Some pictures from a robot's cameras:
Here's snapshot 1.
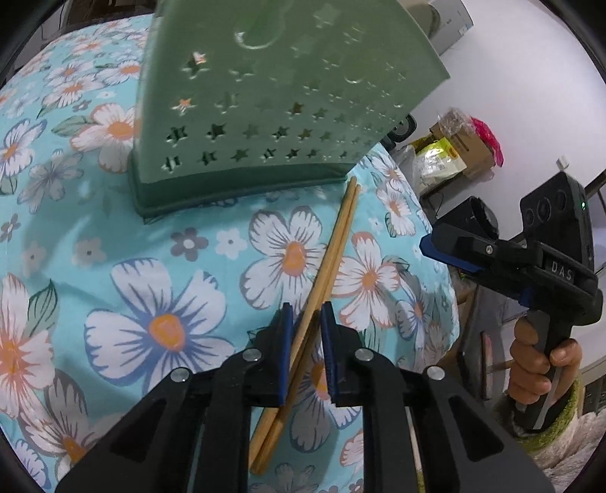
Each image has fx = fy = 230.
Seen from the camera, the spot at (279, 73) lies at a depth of 72 mm.
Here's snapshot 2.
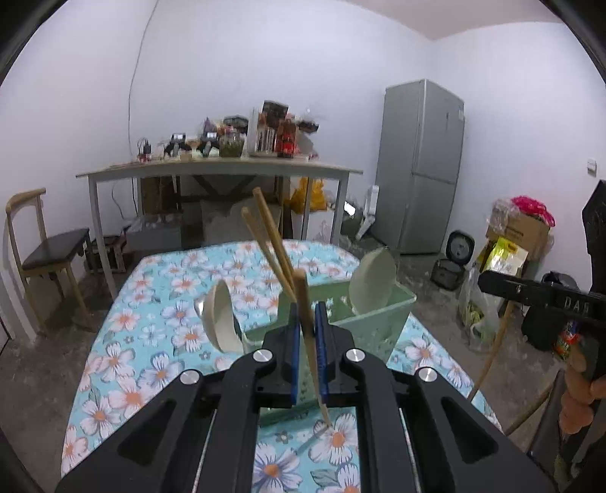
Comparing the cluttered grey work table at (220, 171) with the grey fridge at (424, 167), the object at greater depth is the grey fridge.
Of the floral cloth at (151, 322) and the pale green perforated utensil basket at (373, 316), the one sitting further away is the floral cloth.
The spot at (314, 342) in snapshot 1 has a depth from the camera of 118 mm.
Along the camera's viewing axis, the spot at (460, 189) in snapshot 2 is 1866 mm out.
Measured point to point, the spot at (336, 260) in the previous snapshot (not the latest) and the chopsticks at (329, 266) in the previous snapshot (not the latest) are 9 mm apart.
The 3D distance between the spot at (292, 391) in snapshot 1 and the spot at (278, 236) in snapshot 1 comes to 87 mm.
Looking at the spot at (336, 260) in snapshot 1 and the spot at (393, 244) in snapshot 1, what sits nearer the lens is the spot at (336, 260) in snapshot 1.
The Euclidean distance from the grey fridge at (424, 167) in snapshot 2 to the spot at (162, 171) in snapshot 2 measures 1862 mm.
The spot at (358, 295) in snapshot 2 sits 240 mm from the camera.
